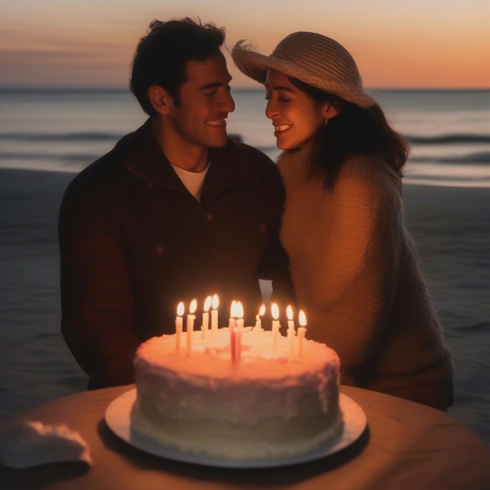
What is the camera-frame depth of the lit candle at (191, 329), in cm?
243.6
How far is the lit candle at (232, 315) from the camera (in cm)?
246.4
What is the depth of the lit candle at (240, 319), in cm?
250.4
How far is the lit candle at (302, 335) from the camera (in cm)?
245.3
